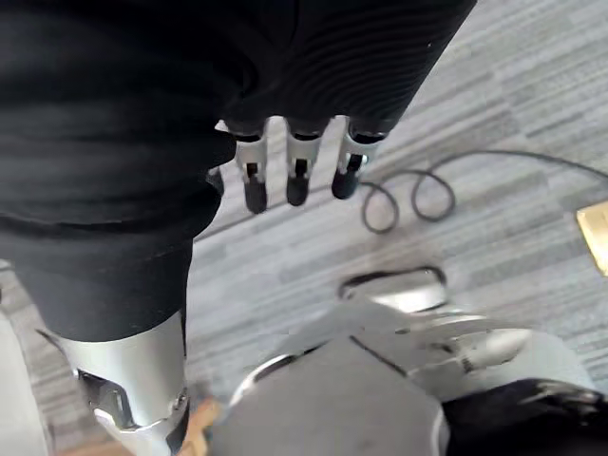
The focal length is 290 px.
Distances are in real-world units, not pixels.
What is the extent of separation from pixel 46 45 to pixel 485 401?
13.7 cm

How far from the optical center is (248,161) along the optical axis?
12.6cm

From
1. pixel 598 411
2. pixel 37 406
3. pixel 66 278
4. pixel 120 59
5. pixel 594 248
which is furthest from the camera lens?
pixel 37 406

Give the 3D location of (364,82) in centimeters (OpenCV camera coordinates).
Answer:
(1.6, -3.6, 6.6)

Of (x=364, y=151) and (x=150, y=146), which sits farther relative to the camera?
(x=364, y=151)

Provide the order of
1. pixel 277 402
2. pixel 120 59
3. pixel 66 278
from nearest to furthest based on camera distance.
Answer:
pixel 120 59, pixel 66 278, pixel 277 402

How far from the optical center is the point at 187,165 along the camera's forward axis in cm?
5.0

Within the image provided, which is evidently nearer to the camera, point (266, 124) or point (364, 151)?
point (266, 124)

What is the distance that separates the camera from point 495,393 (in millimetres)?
99

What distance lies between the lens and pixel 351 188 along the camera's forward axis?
15.3 cm

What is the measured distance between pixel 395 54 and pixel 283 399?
12.3 centimetres

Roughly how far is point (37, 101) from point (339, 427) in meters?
0.12

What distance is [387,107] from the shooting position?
3.13 inches

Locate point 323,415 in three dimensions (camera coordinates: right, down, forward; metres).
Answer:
(0.010, 0.066, 0.105)

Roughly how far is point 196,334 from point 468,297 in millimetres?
509

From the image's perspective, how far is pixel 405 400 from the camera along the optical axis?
101 millimetres

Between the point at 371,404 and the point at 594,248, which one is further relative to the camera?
the point at 594,248

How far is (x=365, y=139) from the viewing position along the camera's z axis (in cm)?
11.7

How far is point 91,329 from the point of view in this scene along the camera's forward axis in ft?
0.21

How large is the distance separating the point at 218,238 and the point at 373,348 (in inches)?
19.91

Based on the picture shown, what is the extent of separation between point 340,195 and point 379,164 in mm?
388

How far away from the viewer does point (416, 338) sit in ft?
0.42

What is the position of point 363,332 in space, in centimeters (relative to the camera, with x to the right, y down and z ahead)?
(3.3, 4.6, 13.9)
